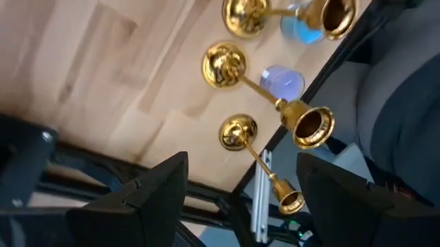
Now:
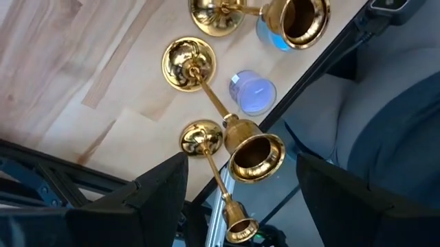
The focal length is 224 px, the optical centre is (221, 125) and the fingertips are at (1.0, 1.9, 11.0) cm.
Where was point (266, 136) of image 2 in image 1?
[318, 109]
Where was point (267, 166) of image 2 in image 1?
[321, 133]
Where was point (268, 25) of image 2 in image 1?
[305, 23]
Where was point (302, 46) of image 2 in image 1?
[339, 36]
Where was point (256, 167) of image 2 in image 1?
[312, 135]
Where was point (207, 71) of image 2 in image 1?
[241, 69]
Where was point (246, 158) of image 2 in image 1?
[304, 130]
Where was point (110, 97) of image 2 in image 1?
[159, 102]
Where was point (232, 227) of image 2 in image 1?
[284, 200]
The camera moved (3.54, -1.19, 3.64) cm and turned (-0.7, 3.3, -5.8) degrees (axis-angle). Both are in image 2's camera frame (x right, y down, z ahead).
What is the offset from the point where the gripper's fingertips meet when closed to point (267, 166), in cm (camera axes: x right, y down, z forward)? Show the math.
In image 1: (321, 133)
Lens distortion: small
Without the rotation = (321, 133) rotated by (0.7, -3.3, 5.8) degrees = (305, 139)
Parallax in x = 305 − 267 = 38 px
Pixels from centre = 305 − 221 = 84 px
Depth = (focal length × move right − pixels from centre × move ahead) ÷ parallax = (224 × 3.54 − 84 × 3.64) ÷ 38 = (792.96 − 305.76) ÷ 38 = 487.2 ÷ 38 = 12.8 cm
Right of the camera = (x − centre x) × depth ÷ focal length = (267 − 221) × 12.8 ÷ 224 = 2.6 cm
Down from the camera = (y − centre y) × depth ÷ focal length = (166 − 125) × 12.8 ÷ 224 = 2.3 cm
Offset = (right, down, depth) − fingertips = (2.6, 2.3, 12.8) − (1.0, 1.9, 11.0) = (1.6, 0.4, 1.8) cm
Is that point where the fingertips would close? no
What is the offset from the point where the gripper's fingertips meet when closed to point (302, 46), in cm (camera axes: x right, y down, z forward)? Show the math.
In image 1: (339, 36)
Lens distortion: small
Without the rotation = (339, 36) rotated by (0.7, -3.3, 5.8) degrees = (332, 47)
Parallax in x = 332 − 302 = 30 px
Pixels from centre = 332 − 221 = 111 px
Depth = (focal length × move right − pixels from centre × move ahead) ÷ parallax = (224 × 3.54 − 111 × 3.64) ÷ 30 = (792.96 − 404.04) ÷ 30 = 388.92 ÷ 30 = 13.0 cm
Right of the camera = (x − centre x) × depth ÷ focal length = (302 − 221) × 13.0 ÷ 224 = 4.7 cm
Down from the camera = (y − centre y) × depth ÷ focal length = (46 − 125) × 13.0 ÷ 224 = -4.6 cm
Offset = (right, down, depth) − fingertips = (4.7, -4.6, 13.0) − (1.0, 1.9, 11.0) = (3.7, -6.5, 2.0) cm
Is that point where the fingertips would close? no
